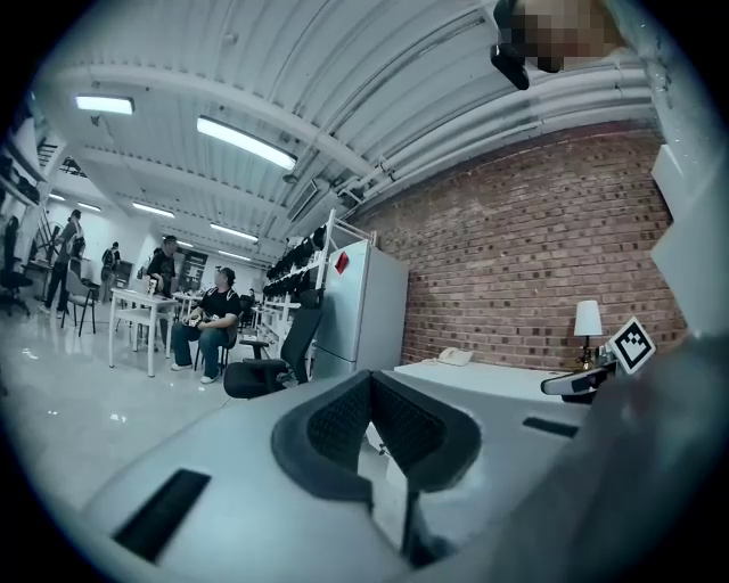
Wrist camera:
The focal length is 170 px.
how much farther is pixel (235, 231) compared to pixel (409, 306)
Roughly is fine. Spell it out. One hundred seventy-seven centimetres.
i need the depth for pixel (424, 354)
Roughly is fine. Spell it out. One hundred thirty centimetres.
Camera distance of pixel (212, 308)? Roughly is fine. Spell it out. One hundred fifty-nine centimetres.
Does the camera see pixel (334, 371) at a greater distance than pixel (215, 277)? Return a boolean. False
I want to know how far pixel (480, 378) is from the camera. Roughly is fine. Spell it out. Sixty-seven centimetres.
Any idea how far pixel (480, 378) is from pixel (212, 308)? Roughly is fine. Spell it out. Two hundred fifty centimetres.
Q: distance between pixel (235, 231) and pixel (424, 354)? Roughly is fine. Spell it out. Four hundred forty-two centimetres.
